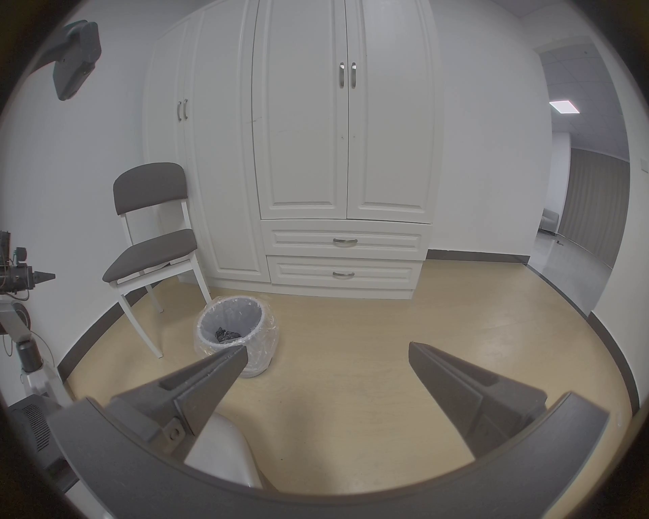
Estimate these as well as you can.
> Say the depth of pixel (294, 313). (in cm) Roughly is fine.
approximately 87 cm
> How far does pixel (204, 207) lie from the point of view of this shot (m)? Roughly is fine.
approximately 0.79 m
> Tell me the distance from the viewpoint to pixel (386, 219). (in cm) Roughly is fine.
approximately 73 cm
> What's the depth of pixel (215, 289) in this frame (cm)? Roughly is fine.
approximately 103 cm
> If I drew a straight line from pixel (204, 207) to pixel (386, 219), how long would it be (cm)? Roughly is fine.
approximately 91 cm
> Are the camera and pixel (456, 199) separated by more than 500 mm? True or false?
true
